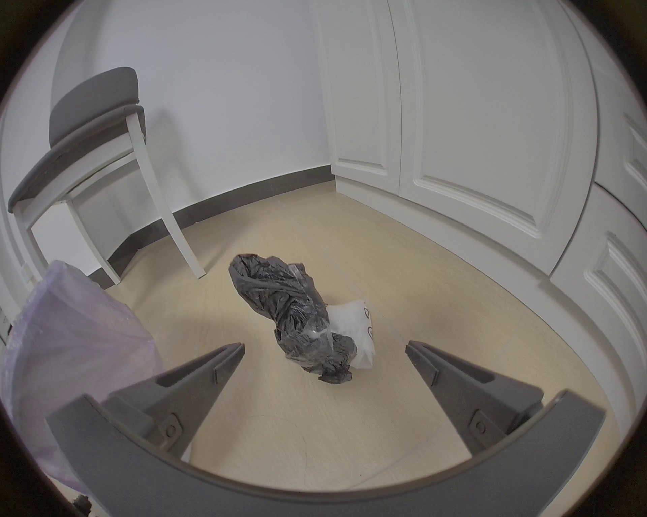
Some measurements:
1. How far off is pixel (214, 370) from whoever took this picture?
6.1 centimeters.
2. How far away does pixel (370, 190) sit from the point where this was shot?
56.9 centimeters.
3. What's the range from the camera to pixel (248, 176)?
76.7 centimeters.
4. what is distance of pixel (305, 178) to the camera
89.7 centimeters.
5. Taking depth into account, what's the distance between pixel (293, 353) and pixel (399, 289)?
23.6 centimeters.
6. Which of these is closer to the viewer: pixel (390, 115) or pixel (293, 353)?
Pixel (293, 353).
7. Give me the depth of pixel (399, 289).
31.0 centimeters.
